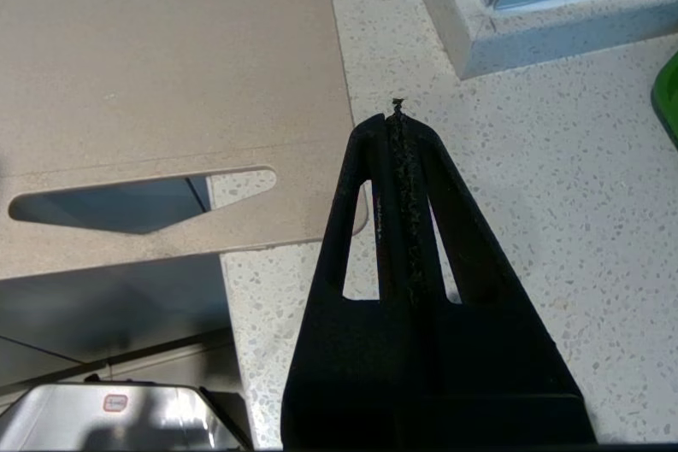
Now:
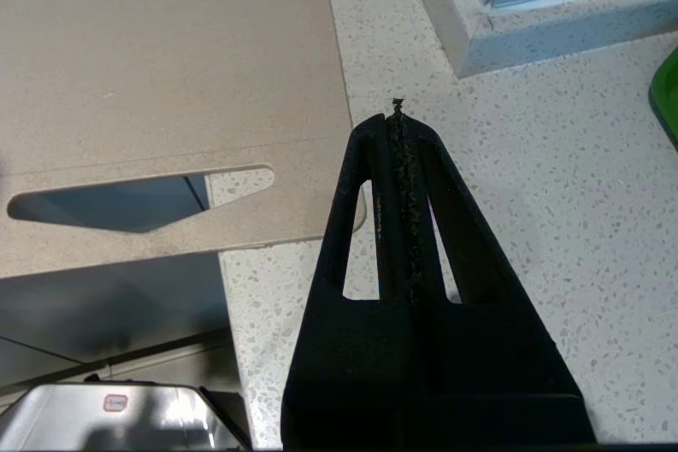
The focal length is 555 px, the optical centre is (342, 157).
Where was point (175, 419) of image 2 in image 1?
[175, 418]
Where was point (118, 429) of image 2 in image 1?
[118, 429]
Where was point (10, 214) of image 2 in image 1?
[11, 215]
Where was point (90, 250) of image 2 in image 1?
[91, 252]
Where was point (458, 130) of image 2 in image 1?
[460, 132]
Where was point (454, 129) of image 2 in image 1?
[456, 131]
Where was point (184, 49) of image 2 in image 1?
[185, 50]
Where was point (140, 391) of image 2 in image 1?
[140, 391]
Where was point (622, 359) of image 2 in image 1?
[625, 362]
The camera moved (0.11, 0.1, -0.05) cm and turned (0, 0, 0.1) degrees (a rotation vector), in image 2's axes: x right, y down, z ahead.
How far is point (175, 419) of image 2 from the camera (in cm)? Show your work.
Same point in image 1: (175, 418)
Lens distortion: small
With the camera's turn undone = (175, 418) rotated by (0, 0, -0.1) degrees = (175, 418)
Shift in y = 418 - 419 = -1 px, too small to triangulate
Estimated depth ≈ 80.9 cm
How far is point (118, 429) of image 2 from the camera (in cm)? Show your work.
Same point in image 1: (118, 429)
Lens distortion: small
With the camera's turn undone = (118, 429) rotated by (0, 0, -0.1) degrees = (118, 429)
Shift in x = 118 - 118 = 0 px, too small to triangulate
Estimated depth ≈ 80.0 cm
